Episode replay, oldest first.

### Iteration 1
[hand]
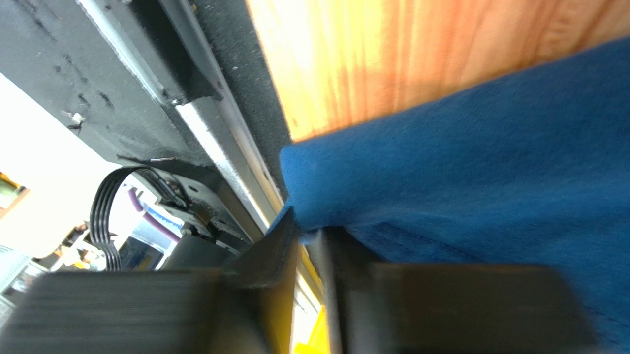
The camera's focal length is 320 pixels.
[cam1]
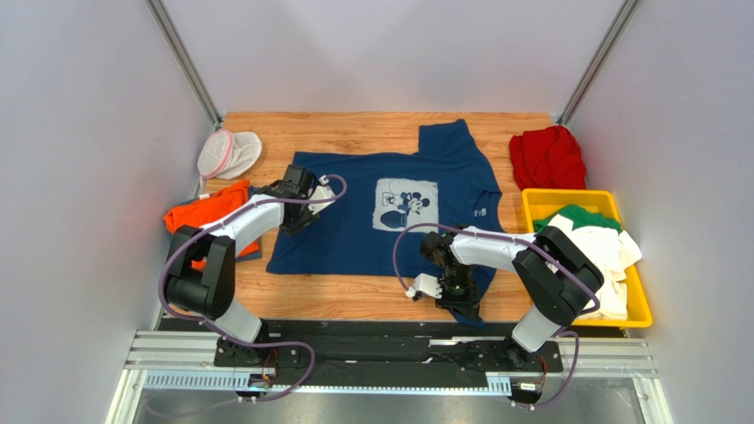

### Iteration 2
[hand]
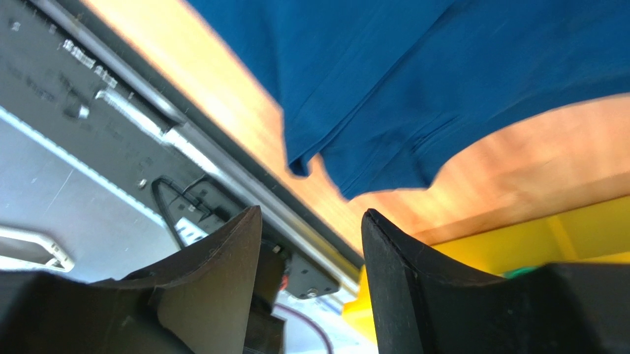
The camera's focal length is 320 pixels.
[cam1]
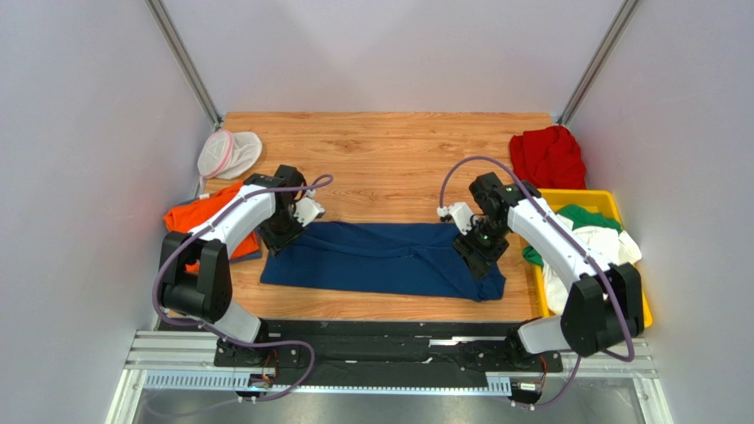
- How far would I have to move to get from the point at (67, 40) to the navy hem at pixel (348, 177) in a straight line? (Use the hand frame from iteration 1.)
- 11.0 centimeters
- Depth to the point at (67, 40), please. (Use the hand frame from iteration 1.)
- 11.1 centimeters
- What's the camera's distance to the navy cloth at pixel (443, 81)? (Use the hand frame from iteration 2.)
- 18.9 centimeters
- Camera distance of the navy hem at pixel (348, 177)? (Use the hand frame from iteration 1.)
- 9.3 centimeters
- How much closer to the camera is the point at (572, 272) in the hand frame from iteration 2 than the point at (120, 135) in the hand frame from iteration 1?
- 12.6 centimeters
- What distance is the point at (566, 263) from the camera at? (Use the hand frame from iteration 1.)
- 9.1 centimeters
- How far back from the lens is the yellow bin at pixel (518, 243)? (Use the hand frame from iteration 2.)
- 23.8 centimeters
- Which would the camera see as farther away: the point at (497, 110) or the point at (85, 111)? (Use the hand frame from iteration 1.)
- the point at (85, 111)
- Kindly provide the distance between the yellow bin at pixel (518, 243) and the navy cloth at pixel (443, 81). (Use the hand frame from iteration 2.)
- 14.1 centimeters
